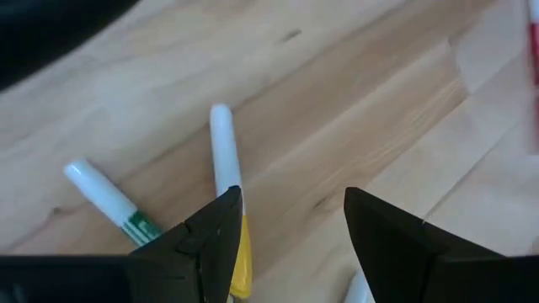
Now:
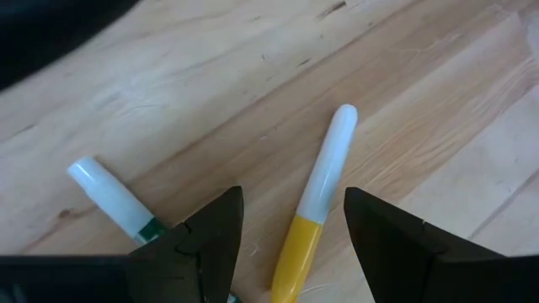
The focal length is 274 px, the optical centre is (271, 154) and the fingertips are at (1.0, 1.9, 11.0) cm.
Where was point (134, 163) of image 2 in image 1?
[121, 164]
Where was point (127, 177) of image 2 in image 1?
[116, 176]
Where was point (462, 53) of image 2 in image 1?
[402, 72]
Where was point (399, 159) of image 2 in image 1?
[349, 163]
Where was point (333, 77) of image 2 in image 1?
[290, 94]
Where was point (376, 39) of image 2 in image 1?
[325, 62]
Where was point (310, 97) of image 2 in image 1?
[271, 109]
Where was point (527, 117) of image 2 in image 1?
[460, 125]
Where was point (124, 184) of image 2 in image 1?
[113, 183]
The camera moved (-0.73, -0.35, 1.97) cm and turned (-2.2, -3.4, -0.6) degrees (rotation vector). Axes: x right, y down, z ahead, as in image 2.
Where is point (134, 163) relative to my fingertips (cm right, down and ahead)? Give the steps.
Same point in image 1: (121, 164)
Lens distortion: small
With the camera's turn undone = (121, 164) rotated by (2.2, 3.4, 0.6) degrees = (142, 152)
Disparity in y = 152 - 163 = -11 px
Pixels from centre = 152 - 154 = -2 px
Depth = (focal length × move down - pixels from centre × move ahead) / disparity = (274 × (-0.35) - (-2) × 1.97) / (-11) = (-95.9 - (-3.94)) / (-11) = -91.96 / (-11) = 8.4 cm
Right of the camera = (x - centre x) × depth / focal length = (134 - 271) × 8.4 / 274 = -4.2 cm
Down from the camera = (y - centre y) × depth / focal length = (163 - 154) × 8.4 / 274 = 0.3 cm
Offset = (right, down, depth) - fingertips = (-4.2, 0.3, 8.4) - (1.0, 1.9, 11.0) = (-5.2, -1.6, -2.6) cm
Would closing now pinch that exact spot? no
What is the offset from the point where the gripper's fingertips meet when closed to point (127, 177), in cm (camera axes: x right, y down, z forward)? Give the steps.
Same point in image 1: (116, 176)
Lens distortion: small
With the camera's turn undone = (116, 176) rotated by (2.2, 3.4, 0.6) degrees = (137, 163)
Disparity in y = 163 - 177 = -14 px
Pixels from centre = 163 - 154 = 9 px
Depth = (focal length × move down - pixels from centre × move ahead) / disparity = (274 × (-0.35) - 9 × 1.97) / (-14) = (-95.9 - 17.73) / (-14) = -113.63 / (-14) = 8.1 cm
Right of the camera = (x - centre x) × depth / focal length = (127 - 271) × 8.1 / 274 = -4.3 cm
Down from the camera = (y - centre y) × depth / focal length = (177 - 154) × 8.1 / 274 = 0.7 cm
Offset = (right, down, depth) - fingertips = (-4.3, 0.7, 8.1) - (1.0, 1.9, 11.0) = (-5.3, -1.2, -2.9) cm
Would closing now pinch that exact spot? no
